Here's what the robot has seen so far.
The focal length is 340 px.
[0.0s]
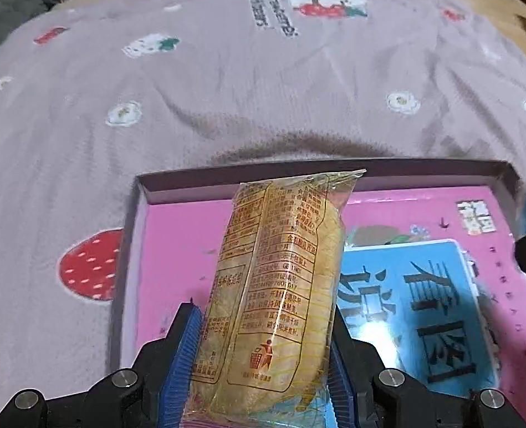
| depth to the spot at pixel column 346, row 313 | 20.1cm. |
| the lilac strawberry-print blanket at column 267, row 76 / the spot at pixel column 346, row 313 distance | 24.6cm. |
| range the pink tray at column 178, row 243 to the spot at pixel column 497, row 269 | 23.7cm. |
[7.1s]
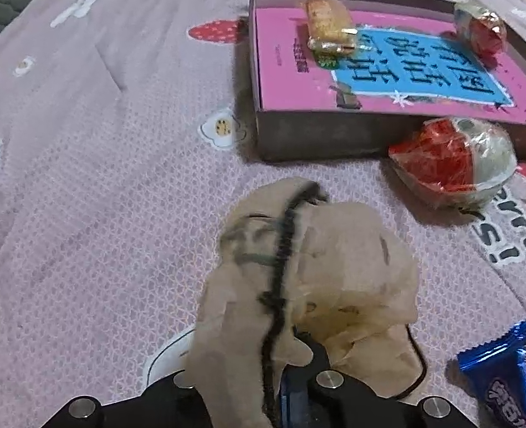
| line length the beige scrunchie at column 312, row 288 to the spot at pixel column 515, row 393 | 11.0cm. |
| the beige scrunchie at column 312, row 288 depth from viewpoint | 7.8cm. |
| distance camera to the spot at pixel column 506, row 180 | 15.7cm. |
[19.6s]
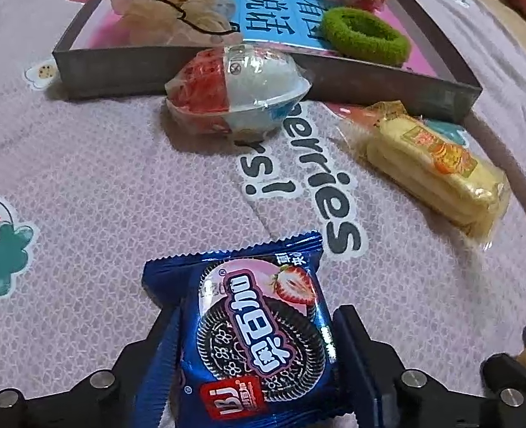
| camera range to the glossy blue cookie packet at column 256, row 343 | 10.3cm. |
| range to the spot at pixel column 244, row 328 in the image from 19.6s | 10.6cm. |
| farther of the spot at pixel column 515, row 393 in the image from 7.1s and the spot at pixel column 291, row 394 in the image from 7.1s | The spot at pixel column 515, row 393 in the image from 7.1s. |
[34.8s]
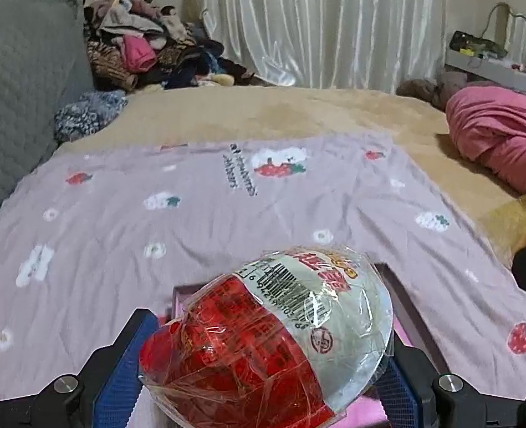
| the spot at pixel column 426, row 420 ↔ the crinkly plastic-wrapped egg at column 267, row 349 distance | 4.3cm. |
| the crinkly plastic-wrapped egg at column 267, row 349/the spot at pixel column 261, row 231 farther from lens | The spot at pixel column 261, row 231. |
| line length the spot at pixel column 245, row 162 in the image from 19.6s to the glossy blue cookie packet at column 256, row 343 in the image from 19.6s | 9.9cm. |
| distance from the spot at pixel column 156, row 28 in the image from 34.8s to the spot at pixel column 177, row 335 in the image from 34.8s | 194.8cm. |
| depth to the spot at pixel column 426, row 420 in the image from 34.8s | 6.3cm. |
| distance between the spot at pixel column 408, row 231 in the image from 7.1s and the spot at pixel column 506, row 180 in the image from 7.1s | 6.8cm. |
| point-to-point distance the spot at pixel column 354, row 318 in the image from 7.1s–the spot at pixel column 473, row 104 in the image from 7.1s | 23.8cm. |
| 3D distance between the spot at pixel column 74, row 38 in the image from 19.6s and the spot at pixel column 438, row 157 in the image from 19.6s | 24.6cm. |
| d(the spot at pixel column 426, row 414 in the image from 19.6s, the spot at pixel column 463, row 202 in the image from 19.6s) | 12.0cm. |
